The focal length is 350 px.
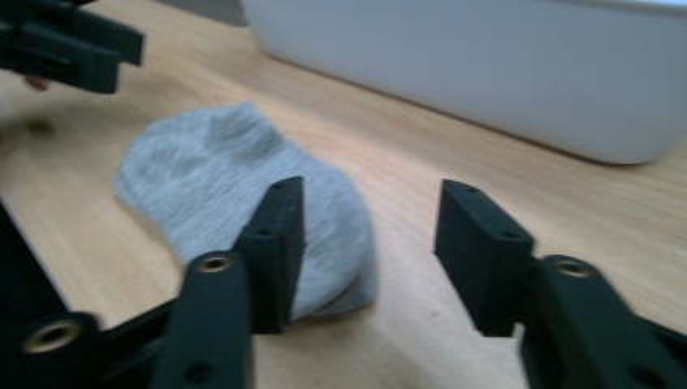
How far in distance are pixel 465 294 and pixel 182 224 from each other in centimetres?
13.3

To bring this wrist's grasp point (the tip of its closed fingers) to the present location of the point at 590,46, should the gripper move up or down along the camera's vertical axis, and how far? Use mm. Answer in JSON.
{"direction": "up", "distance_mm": 67}

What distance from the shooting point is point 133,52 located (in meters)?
0.228

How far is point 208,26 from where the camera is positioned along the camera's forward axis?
0.347 metres

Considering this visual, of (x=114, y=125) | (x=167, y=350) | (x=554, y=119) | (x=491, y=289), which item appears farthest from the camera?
(x=114, y=125)

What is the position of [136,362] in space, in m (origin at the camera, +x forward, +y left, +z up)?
(0.058, 0.034, -0.028)

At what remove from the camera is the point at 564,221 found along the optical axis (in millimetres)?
160

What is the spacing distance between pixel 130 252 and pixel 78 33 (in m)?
0.150

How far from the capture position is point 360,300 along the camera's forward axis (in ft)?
0.458

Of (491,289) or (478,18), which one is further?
(478,18)

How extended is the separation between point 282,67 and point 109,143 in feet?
0.442

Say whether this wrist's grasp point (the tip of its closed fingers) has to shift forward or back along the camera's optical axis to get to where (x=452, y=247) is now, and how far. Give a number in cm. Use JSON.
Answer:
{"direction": "back", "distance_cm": 2.3}

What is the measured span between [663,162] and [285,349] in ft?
0.670

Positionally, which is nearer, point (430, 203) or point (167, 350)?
point (167, 350)

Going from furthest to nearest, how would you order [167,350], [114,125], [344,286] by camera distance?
[114,125], [344,286], [167,350]

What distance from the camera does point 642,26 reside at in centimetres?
12.9

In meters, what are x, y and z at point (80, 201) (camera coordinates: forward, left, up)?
(0.195, 0.146, -0.004)

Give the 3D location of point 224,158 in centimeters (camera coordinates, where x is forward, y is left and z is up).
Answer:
(18.3, 6.2, 1.9)

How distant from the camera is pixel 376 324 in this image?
0.136 metres

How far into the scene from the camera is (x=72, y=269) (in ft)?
0.540

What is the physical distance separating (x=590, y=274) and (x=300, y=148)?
0.151 m

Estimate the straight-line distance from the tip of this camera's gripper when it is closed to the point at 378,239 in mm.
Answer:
52

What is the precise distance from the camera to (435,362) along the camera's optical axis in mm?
125

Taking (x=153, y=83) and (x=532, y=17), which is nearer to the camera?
(x=532, y=17)

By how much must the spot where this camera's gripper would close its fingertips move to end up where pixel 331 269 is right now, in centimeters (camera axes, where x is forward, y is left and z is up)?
(1.2, 1.3, -2.0)

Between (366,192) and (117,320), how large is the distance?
123 mm

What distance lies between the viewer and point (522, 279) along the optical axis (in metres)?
0.071
